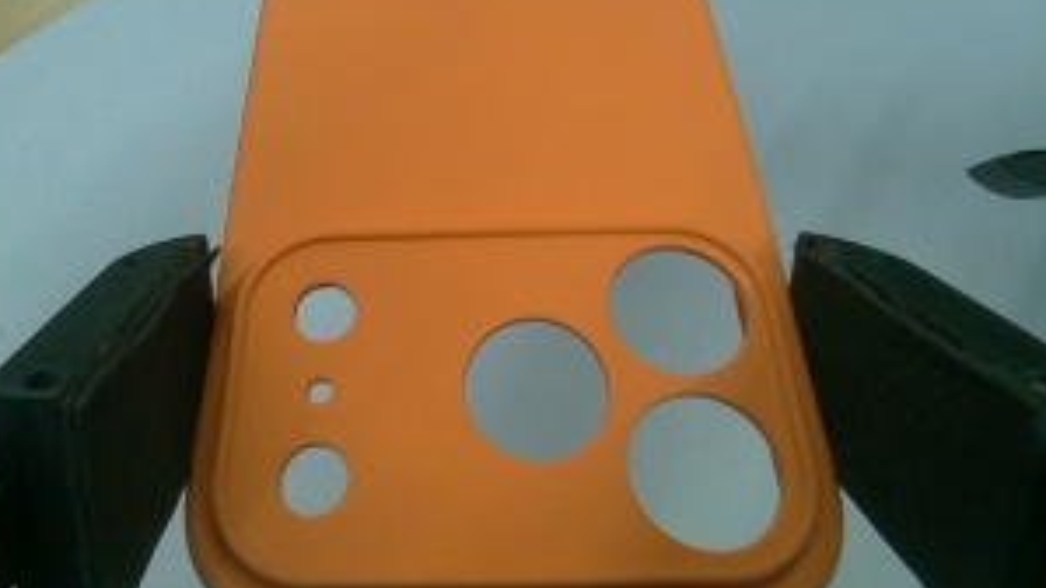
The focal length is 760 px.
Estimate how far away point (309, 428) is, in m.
0.087
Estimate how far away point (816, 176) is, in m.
0.307
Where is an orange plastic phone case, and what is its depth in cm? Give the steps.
Location: (495, 138)
Edges: (229, 225), (767, 225)
Size in the image = 767 - 229 = 538 px
Physical size ≈ 6.9 cm
Depth = focal length × physical size / size in the image = 760 × 6.9 / 538 = 9.7 cm
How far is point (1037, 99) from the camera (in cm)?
32.4
